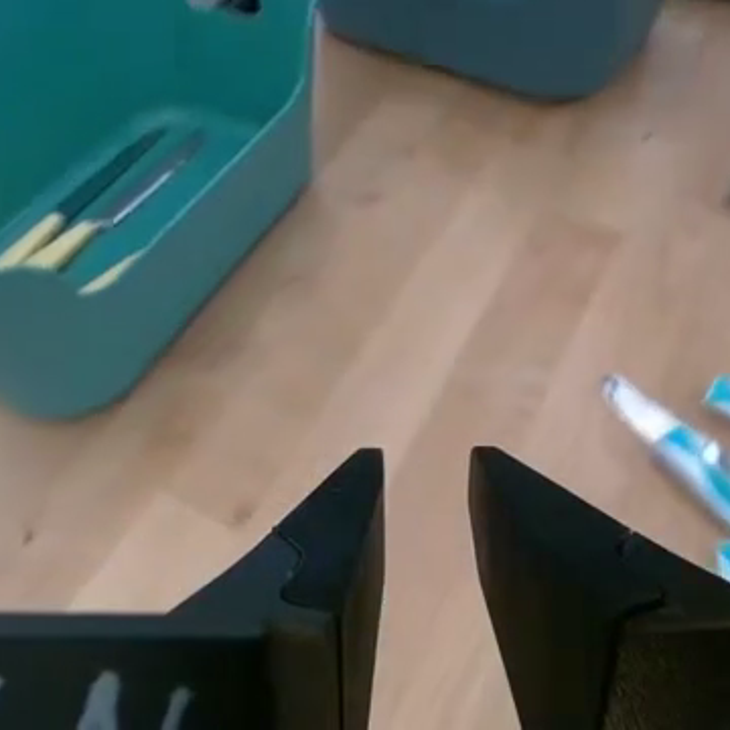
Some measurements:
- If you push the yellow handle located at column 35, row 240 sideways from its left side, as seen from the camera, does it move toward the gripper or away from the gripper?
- toward the gripper
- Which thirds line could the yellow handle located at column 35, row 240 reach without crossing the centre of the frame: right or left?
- left
